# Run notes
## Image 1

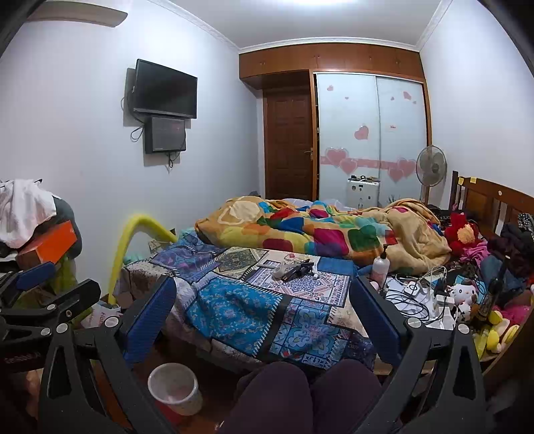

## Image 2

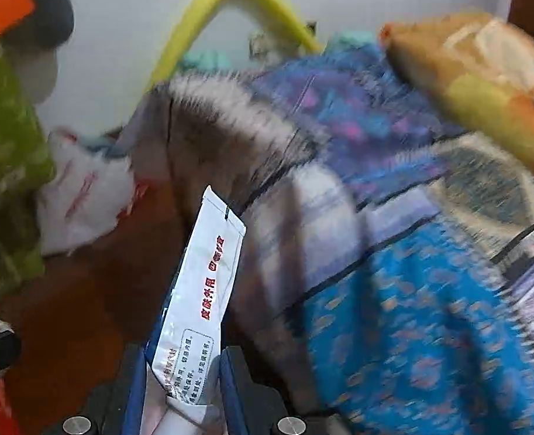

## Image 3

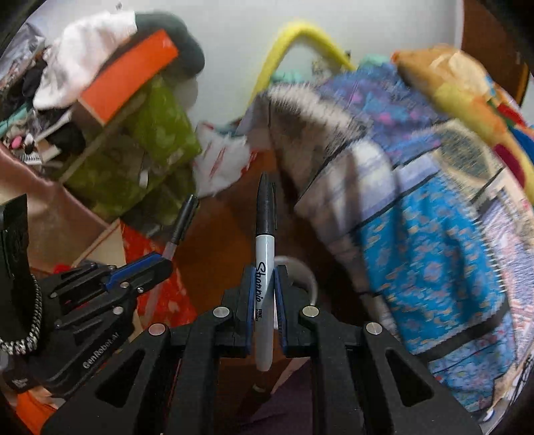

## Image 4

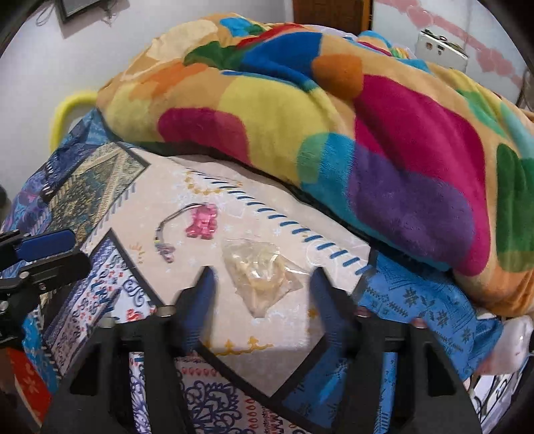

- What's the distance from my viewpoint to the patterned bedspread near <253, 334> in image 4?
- The depth is 0.4 ft.
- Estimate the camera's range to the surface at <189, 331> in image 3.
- Depth: 0.2 ft.
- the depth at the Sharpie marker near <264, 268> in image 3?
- It's about 0.4 ft away.
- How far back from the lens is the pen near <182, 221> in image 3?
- Maybe 0.6 ft.
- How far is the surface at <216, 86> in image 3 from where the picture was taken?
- Roughly 2.7 ft.
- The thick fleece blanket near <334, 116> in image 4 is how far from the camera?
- About 0.5 ft from the camera.
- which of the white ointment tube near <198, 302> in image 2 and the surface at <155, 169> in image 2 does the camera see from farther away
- The surface at <155, 169> in image 2, by depth.
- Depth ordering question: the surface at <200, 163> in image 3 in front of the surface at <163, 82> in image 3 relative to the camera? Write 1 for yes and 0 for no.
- 0
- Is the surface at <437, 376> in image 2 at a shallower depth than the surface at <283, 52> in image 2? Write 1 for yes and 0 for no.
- 1
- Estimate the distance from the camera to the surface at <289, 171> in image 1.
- Around 10.4 ft.
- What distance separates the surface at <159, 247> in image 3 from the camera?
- It's about 2.4 ft away.
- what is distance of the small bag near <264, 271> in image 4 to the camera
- Its depth is about 0.4 ft.
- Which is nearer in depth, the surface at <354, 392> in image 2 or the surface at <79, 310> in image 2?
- That's the surface at <354, 392> in image 2.
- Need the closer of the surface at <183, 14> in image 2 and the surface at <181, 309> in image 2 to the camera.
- The surface at <181, 309> in image 2 is nearer the lens.
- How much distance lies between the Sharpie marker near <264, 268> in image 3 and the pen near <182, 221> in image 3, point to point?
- ~0.3 ft
